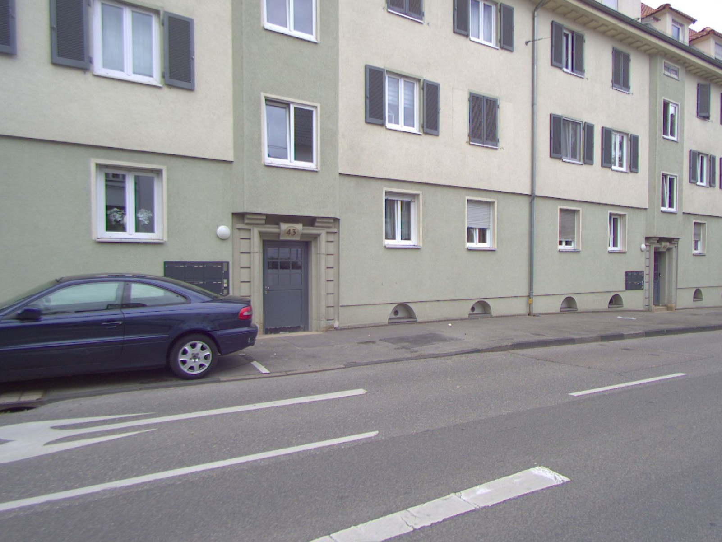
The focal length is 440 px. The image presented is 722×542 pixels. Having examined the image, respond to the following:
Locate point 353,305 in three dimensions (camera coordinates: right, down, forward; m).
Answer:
(-0.19, 0.84, 11.25)

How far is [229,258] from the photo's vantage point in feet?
32.0

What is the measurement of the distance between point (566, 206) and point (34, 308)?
15.3m

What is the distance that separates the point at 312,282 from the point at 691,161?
63.0 ft

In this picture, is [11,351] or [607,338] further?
[607,338]

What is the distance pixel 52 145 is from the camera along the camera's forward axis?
8207mm

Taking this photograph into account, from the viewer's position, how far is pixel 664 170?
58.9ft

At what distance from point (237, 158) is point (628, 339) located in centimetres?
973

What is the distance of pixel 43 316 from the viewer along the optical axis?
543cm

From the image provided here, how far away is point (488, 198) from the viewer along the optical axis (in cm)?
1359

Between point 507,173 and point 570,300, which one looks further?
point 570,300

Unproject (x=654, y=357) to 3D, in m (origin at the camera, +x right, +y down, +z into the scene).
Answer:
(5.47, 1.54, 8.05)

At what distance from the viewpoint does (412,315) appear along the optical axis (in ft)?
39.7

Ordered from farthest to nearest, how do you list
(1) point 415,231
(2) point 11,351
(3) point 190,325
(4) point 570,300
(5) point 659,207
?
(5) point 659,207 > (4) point 570,300 > (1) point 415,231 > (3) point 190,325 > (2) point 11,351

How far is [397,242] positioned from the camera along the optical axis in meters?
11.9

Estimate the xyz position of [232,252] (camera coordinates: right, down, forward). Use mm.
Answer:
(-2793, -381, 9823)

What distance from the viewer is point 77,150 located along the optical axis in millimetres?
8373

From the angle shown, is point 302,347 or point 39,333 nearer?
point 39,333

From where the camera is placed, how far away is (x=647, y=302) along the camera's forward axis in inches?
700

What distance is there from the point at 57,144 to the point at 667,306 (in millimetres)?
21129

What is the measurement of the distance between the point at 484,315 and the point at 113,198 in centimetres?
1012

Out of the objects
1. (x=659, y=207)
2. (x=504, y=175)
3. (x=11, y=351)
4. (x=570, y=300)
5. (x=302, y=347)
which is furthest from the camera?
(x=659, y=207)

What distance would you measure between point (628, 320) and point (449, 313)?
16.9 feet
